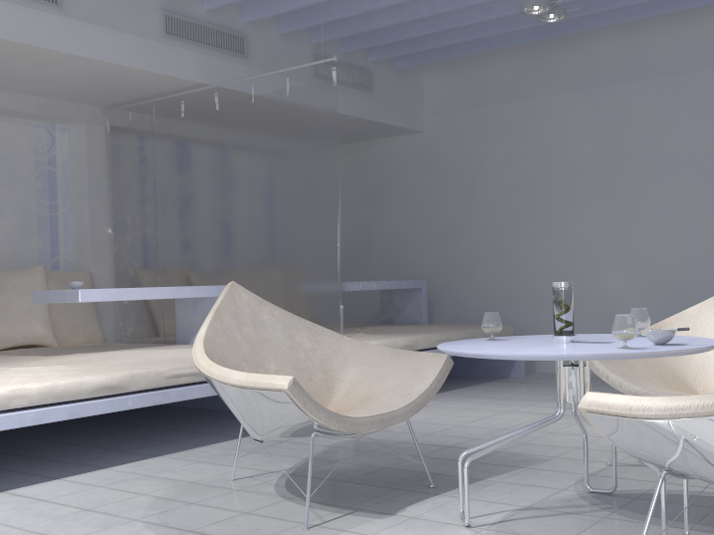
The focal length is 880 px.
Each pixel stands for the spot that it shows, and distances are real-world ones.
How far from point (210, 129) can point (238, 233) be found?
0.68 metres

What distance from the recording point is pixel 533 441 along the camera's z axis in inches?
156

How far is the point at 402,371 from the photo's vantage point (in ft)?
10.6

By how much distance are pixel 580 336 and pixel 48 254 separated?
4.07 m

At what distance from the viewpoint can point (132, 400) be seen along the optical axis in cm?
364

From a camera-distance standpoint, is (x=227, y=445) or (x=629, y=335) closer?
(x=629, y=335)

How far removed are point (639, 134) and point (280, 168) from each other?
2.87 meters

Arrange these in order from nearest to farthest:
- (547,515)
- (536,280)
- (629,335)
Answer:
(629,335)
(547,515)
(536,280)

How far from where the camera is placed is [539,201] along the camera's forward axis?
272 inches

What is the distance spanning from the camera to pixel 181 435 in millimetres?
4400

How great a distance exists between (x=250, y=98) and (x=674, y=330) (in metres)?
3.35

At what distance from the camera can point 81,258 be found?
597 centimetres

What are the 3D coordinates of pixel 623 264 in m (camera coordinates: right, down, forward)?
(1.96, -0.02, 6.51)

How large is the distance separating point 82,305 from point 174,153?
115 cm

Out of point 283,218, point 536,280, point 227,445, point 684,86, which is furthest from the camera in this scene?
point 536,280

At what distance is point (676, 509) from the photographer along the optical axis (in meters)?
2.75

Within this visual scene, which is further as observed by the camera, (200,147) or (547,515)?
(200,147)

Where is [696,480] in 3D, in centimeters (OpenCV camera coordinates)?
(120, 75, 313)

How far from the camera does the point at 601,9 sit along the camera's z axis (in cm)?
578

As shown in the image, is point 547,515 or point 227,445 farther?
point 227,445

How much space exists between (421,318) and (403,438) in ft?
9.52

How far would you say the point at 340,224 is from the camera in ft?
15.9

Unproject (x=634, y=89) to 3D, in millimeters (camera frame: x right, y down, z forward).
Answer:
(2013, -1291, 6458)
